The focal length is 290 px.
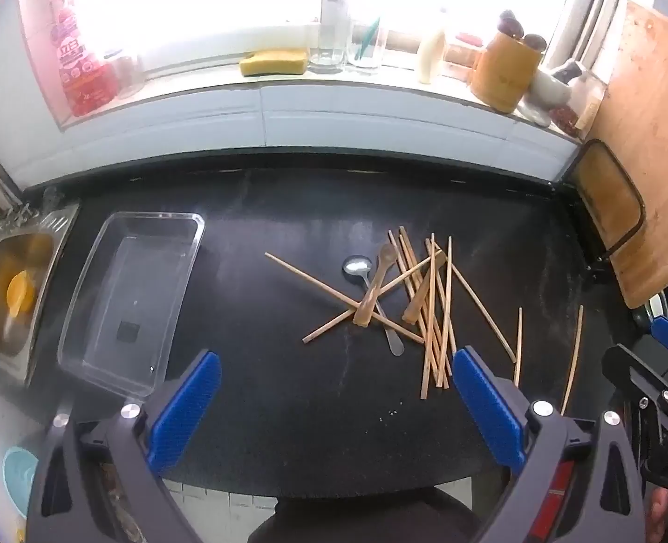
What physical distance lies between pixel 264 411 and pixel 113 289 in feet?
1.011

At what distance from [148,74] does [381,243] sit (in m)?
0.547

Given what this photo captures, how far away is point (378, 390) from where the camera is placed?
1.099 feet

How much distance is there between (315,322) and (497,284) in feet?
0.995

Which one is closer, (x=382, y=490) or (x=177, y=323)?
(x=382, y=490)

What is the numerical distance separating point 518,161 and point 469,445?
54.4 cm

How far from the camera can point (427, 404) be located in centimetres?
32.8

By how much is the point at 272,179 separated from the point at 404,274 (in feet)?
0.930

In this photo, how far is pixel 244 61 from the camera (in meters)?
0.343

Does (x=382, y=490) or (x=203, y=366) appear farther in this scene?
(x=382, y=490)

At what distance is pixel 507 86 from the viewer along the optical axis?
337mm

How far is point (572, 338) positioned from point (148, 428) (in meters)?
0.594

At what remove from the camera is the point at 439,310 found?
38.9cm

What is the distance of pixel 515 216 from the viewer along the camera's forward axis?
50.3cm

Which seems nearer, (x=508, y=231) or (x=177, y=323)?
(x=177, y=323)

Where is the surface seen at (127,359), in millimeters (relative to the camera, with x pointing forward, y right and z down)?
(315, -292, 125)

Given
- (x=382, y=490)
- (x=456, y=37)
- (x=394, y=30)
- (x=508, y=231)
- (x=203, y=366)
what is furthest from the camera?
(x=508, y=231)

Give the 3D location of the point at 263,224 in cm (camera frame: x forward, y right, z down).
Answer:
(44.0, -11.1, -7.4)

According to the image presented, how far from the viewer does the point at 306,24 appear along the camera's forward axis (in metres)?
0.334

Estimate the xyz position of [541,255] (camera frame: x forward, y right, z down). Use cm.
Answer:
(46.2, 41.4, -3.1)

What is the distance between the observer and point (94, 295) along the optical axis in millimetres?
345

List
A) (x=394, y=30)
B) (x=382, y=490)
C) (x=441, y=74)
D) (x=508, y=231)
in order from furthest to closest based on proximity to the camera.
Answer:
(x=508, y=231), (x=441, y=74), (x=394, y=30), (x=382, y=490)

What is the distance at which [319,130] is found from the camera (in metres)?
0.449
